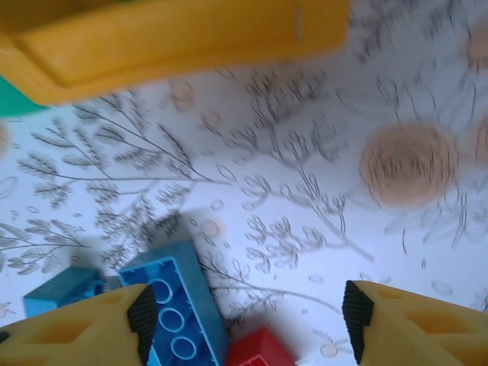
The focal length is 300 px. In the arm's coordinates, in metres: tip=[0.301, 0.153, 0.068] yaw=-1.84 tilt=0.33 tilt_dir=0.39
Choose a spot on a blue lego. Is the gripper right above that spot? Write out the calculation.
Blue lego: at (180, 313)
Where the gripper would land: (271, 234)
Gap right in the picture ≈ -0.041 m
Gap up in the picture ≈ -0.034 m
Picture right, in the arm's axes = (cos(yaw), sin(yaw)) = (cos(-1.84), sin(-1.84)) = (-0.266, -0.964)
Picture up, in the arm's axes = (-sin(yaw), cos(yaw)) = (0.964, -0.266)
Move = gap right · picture right + gap up · picture up = -0.041 · (-0.266, -0.964) + (-0.034) · (0.964, -0.266) = (-0.022, 0.049) m
New position = tip + move = (0.301, 0.153) + (-0.022, 0.049) = (0.279, 0.202) m
Distance to move = √((-0.022)² + 0.049²) = 0.054 m
Lined up (within 0.02 m)? 0.054 ≥ 0.02, so no
